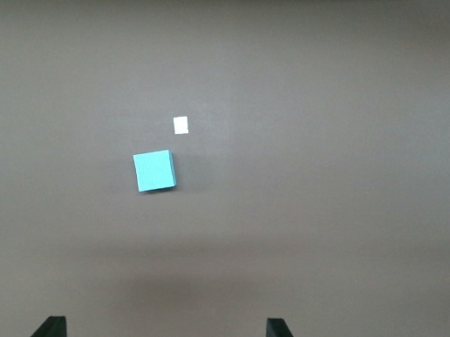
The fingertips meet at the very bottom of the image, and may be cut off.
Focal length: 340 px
What is the forward (approach-axis) distance from the jaw tips to the blue block? Report lengths in cm. Round it. Return JSON.
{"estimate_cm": 40}
does the gripper need to shift left to line up with the blue block
Return JSON.
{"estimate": true}
To point directly at the blue block, which way does the arm need to shift in the wrist camera view, upward or downward? Return JSON.
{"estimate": "up"}
